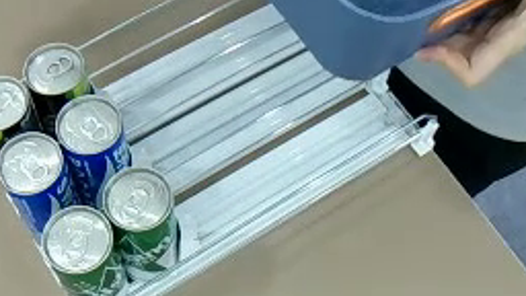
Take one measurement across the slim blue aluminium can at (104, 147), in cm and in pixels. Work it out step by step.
Physical size ≈ 4.7 cm
Edges: (66, 157), (126, 142)
Size in the image = √((126 − 66)² + (157 − 142)²) = 62 px
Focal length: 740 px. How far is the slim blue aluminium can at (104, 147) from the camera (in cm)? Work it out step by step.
Distance = focal length × physical size / size in the image = 740 × 4.7 / 62 = 56.1 cm
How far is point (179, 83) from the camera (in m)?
0.724
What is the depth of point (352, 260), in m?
0.681
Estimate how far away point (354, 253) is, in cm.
68.3
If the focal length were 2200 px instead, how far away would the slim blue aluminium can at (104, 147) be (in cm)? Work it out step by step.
Distance = focal length × physical size / size in the image = 2200 × 4.7 / 62 = 166.8 cm
